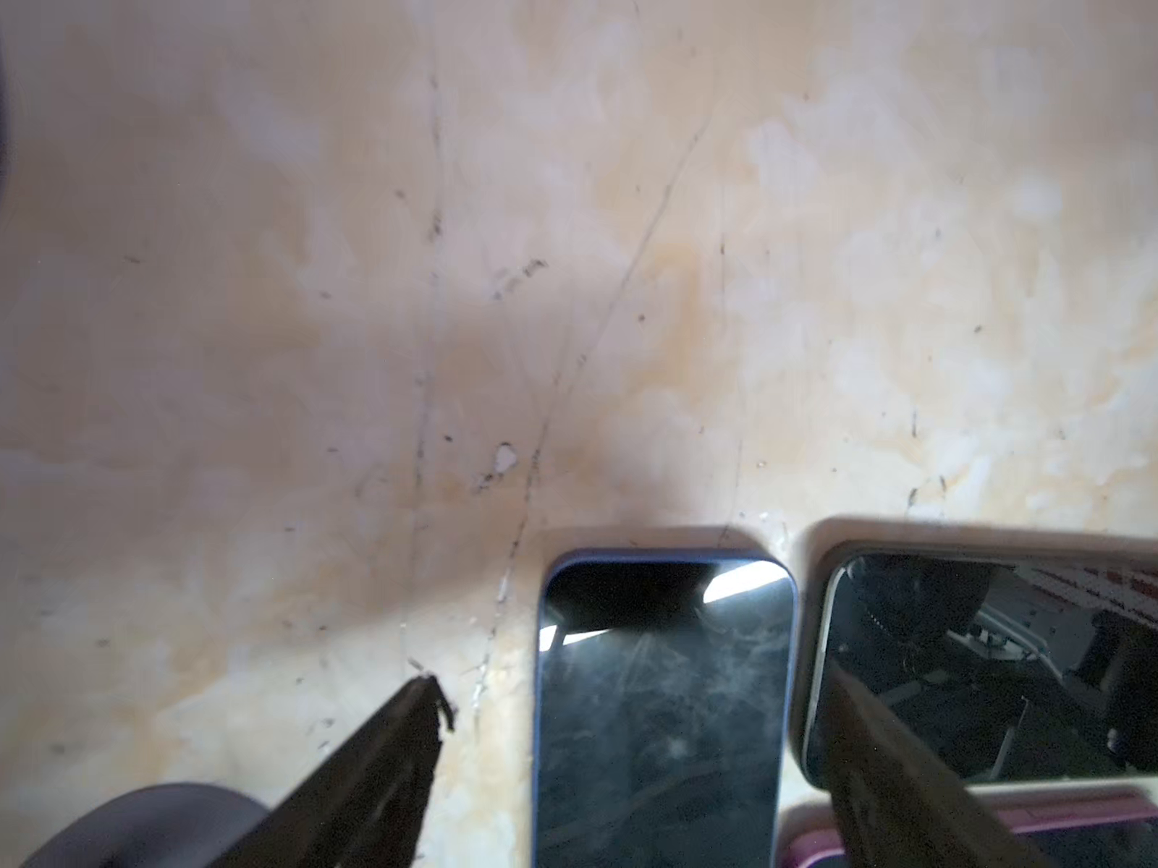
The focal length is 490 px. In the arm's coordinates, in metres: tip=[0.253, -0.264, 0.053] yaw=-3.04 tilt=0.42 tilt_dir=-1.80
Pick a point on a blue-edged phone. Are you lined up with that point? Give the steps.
Blue-edged phone: at (663, 715)
Where the gripper would land: (605, 622)
Error right in the image ≈ 0.016 m
Error up in the image ≈ -0.027 m
Image right, in the arm's axes = (cos(yaw), sin(yaw)) = (cos(-3.04), sin(-3.04)) = (-0.995, -0.101)
Image up, in the arm's axes = (-sin(yaw), cos(yaw)) = (0.101, -0.995)
Move = error right × image right + error up × image up = 0.016 × (-0.995, -0.101) + (-0.027) × (0.101, -0.995) = (-0.019, 0.025) m
Goal = tip + move = (0.253, -0.264) + (-0.019, 0.025) = (0.234, -0.239) m
Length of the move = √((-0.019)² + 0.025²) = 0.031 m
Lined up (within 0.02 m)? 0.031 ≥ 0.02, so no
